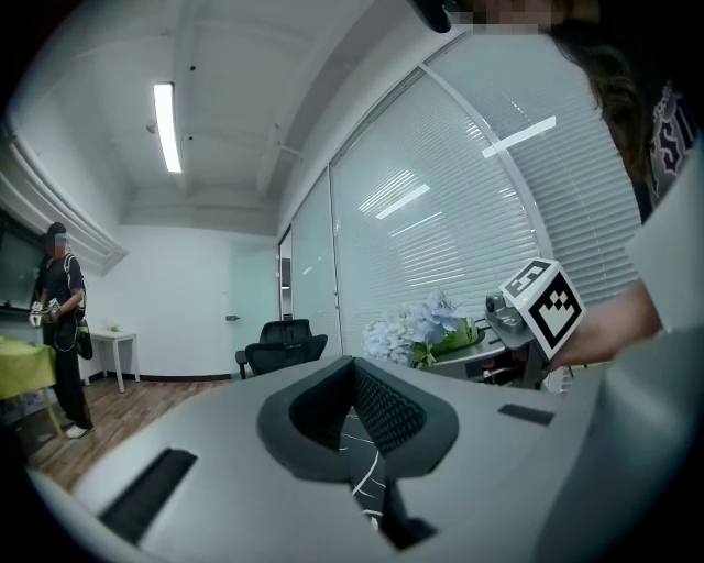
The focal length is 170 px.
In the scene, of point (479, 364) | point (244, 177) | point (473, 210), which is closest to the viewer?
point (479, 364)

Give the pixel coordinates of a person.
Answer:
[62, 320]

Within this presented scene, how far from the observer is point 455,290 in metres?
0.542

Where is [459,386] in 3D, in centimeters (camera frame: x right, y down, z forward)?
(5.0, 5.1, 6.2)

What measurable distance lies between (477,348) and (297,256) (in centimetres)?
195.6

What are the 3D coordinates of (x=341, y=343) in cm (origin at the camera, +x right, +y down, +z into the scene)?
(-7.8, 43.9, 108.2)

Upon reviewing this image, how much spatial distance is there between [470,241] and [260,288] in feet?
9.628

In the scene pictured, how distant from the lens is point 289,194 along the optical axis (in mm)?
2441

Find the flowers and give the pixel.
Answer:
(414,329)

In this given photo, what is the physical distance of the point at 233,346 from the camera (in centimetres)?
220.5

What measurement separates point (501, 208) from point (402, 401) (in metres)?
0.647

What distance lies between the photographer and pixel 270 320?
262.3 cm

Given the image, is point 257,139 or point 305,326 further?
point 257,139

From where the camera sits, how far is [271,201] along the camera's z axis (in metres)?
3.026

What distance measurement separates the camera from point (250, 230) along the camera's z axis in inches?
106.76

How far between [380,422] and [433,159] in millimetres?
870

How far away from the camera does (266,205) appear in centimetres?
296.6

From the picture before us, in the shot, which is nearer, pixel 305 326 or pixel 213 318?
pixel 305 326

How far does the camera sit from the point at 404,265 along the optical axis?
731mm
